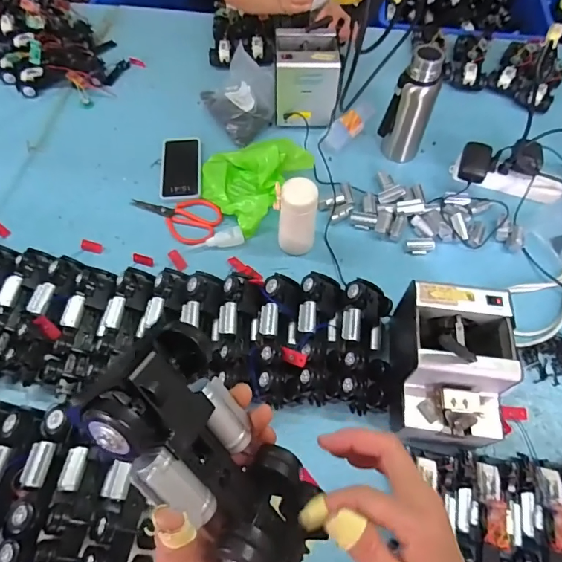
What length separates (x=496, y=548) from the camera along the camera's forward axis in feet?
1.632

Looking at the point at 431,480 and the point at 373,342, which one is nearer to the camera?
the point at 431,480

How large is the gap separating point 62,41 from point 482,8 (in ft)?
3.907

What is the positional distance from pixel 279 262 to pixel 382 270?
0.178 m

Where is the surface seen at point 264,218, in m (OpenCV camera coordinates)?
(-0.030, -0.114, 0.763)

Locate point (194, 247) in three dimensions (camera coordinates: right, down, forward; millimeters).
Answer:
(-152, -59, 736)

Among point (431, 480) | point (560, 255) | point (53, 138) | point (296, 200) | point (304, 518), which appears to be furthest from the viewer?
point (53, 138)

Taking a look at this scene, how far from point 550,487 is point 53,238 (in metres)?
0.840

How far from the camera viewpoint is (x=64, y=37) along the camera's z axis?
3.201 feet

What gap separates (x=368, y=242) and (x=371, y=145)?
0.239 m

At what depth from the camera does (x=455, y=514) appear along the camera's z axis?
520 millimetres

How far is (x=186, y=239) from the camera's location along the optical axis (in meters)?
0.745

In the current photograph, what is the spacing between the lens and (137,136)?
883mm

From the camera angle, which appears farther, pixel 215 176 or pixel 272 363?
pixel 215 176

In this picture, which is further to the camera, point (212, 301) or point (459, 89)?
point (459, 89)

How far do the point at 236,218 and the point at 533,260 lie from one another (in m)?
0.528

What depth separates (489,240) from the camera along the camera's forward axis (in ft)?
2.473

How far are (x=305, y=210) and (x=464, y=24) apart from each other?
98.4 cm

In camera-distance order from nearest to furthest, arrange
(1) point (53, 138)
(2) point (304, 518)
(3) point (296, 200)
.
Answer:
(2) point (304, 518) < (3) point (296, 200) < (1) point (53, 138)

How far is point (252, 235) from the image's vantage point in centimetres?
75.8

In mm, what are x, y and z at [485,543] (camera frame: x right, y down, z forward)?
(241, 310, 496)

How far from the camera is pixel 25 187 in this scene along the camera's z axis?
0.814 m

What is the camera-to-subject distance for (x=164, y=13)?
3.542 ft
